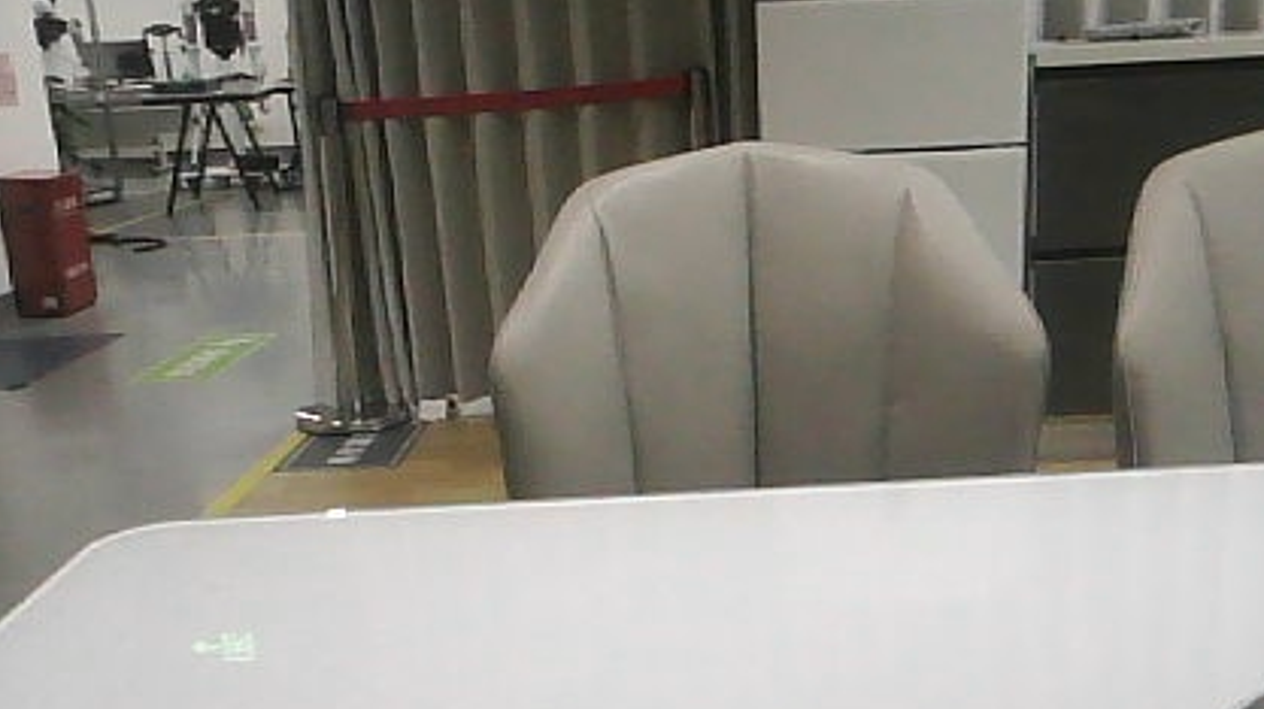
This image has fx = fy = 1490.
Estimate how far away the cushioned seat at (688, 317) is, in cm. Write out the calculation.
Actual size ≈ 42.0 cm
Opposite edges: (502, 328), (1025, 299)
Size in the image = √((1025 - 502)² + (328 - 299)²) = 524 px
Distance from the camera = focal length · actual size / size in the image = 1490 · 42.0 / 524 = 119.4 cm
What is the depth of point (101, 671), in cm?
68.2
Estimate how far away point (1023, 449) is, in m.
1.201
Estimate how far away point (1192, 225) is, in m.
1.245
